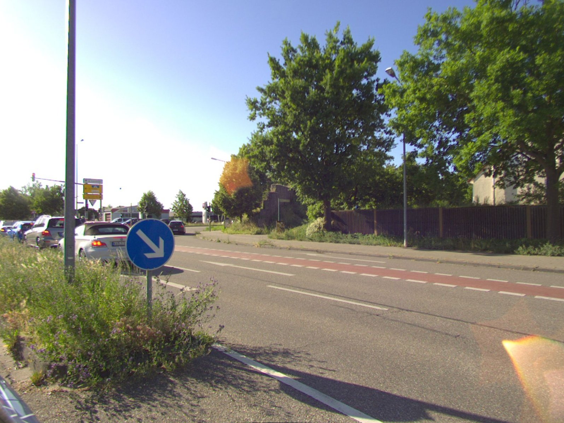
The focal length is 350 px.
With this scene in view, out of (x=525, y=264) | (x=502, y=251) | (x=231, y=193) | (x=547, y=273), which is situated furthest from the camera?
(x=231, y=193)

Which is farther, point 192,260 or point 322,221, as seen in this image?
point 322,221

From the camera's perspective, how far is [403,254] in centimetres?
1499

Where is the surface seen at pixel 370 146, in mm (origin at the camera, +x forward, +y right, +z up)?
(24753, 6223, 4472)

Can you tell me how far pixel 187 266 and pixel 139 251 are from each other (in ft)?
5.09

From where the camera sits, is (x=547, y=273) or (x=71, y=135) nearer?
(x=71, y=135)

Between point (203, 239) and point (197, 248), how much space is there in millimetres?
9308

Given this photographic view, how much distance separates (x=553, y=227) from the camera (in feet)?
49.4

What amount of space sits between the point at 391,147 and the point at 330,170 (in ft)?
20.2

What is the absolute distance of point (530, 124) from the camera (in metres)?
10.8

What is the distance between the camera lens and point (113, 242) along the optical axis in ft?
34.4

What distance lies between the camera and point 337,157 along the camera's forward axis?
65.7 feet

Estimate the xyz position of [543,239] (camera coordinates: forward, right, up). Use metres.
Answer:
(15.26, 11.25, -1.17)

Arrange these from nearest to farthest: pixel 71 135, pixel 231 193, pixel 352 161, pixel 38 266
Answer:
pixel 71 135 < pixel 38 266 < pixel 352 161 < pixel 231 193

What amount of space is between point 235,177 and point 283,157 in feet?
48.2

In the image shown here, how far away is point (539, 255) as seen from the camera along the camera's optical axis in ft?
45.2

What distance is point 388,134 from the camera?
2204 cm

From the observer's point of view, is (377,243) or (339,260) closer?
(339,260)

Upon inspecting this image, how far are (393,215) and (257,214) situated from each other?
19386 millimetres

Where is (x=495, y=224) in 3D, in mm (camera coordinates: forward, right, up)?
(17654, 10622, -604)

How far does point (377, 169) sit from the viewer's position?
27.1 m

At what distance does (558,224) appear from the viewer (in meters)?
15.0

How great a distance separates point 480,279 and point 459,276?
601 millimetres
